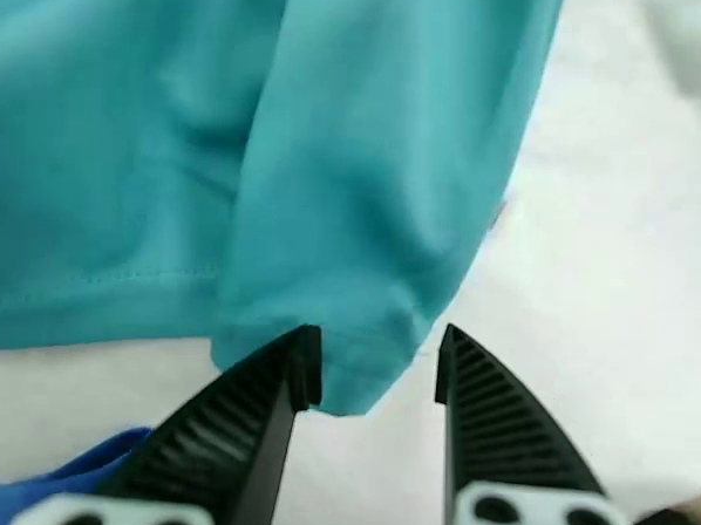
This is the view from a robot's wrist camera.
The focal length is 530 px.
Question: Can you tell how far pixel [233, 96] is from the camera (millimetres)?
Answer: The depth is 133 mm.

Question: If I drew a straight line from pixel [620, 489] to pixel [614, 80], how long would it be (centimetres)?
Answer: About 12.7 cm, straight-line.

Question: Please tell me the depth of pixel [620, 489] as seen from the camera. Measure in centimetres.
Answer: Close to 17.1 cm.

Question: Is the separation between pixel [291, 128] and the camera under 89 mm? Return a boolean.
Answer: False

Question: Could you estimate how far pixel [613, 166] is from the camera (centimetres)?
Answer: About 13.2 cm from the camera.

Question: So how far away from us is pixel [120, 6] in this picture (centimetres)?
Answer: Approximately 12.3 cm.

